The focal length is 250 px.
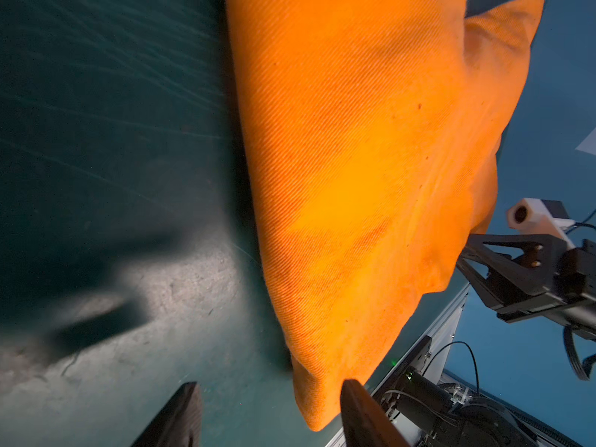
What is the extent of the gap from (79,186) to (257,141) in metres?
0.059

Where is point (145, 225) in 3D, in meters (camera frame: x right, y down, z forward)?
(-0.057, 0.001, 0.088)

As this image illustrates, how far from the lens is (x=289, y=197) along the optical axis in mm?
98

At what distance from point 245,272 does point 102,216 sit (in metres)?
0.068

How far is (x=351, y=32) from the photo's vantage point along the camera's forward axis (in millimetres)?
93

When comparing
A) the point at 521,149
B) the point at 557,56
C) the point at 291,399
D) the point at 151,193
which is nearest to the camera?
the point at 151,193

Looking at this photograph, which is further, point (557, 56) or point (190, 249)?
point (557, 56)

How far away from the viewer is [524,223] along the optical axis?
35.2cm

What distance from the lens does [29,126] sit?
0.062 meters

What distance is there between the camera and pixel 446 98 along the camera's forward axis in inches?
5.42

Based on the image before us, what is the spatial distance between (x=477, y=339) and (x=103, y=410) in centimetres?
74.7

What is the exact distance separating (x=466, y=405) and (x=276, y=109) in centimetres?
43.2

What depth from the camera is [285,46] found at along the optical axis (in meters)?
0.082

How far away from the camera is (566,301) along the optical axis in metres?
0.266

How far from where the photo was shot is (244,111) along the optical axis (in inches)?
3.53

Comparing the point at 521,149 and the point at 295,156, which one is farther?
the point at 521,149

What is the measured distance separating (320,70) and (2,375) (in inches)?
5.55

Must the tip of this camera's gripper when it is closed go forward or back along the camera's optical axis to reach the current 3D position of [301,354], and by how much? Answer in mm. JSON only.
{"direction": "forward", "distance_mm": 36}

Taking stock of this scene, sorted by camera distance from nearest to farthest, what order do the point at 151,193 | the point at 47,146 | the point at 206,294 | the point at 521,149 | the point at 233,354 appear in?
the point at 47,146, the point at 151,193, the point at 206,294, the point at 233,354, the point at 521,149

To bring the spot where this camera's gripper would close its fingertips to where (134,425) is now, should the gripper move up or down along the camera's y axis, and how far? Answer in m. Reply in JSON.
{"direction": "down", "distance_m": 0.034}

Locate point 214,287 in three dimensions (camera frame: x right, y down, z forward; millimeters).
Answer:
(-41, 29, 117)

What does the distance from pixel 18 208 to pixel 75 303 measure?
1.33 inches

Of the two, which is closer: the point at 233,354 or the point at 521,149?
the point at 233,354

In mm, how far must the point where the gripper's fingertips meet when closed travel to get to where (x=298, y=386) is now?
73

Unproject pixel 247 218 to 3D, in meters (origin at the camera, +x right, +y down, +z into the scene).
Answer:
(-0.025, -0.002, 0.120)

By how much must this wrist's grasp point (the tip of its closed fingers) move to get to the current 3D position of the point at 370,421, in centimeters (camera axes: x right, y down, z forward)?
(2.9, -0.2, -2.2)

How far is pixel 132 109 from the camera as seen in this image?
0.077 m
